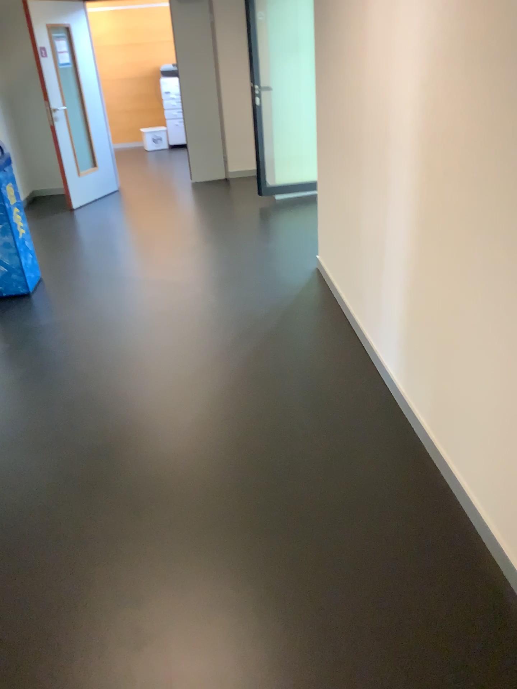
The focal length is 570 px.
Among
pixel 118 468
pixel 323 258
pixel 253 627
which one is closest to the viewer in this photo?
pixel 253 627

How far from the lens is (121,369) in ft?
10.00

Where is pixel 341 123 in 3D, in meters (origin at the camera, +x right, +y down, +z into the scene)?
(0.44, -1.17, 3.05)

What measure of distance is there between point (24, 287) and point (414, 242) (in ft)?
9.42

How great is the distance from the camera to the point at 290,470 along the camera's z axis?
88.7 inches

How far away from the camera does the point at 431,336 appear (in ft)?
6.98

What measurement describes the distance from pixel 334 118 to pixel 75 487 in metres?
2.37

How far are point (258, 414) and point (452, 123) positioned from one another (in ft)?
4.71

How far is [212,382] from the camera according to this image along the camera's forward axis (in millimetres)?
2863

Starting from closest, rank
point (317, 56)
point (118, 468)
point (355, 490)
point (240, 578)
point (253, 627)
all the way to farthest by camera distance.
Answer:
point (253, 627)
point (240, 578)
point (355, 490)
point (118, 468)
point (317, 56)

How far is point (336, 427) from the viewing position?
247cm

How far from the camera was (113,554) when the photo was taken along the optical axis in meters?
1.94

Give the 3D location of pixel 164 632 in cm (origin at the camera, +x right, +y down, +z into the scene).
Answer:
(-28, 85, 167)

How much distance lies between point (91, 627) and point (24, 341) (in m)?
2.13

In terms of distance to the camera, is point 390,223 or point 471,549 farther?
point 390,223

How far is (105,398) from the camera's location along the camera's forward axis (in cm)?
280

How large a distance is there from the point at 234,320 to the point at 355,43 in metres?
1.61

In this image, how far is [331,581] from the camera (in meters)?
1.78

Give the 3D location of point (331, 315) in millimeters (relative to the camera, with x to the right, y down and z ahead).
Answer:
(430, -166, 3428)

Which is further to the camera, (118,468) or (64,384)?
(64,384)

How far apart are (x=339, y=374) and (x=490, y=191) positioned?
55.8 inches

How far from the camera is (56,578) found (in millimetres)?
1865

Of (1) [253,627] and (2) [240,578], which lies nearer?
(1) [253,627]
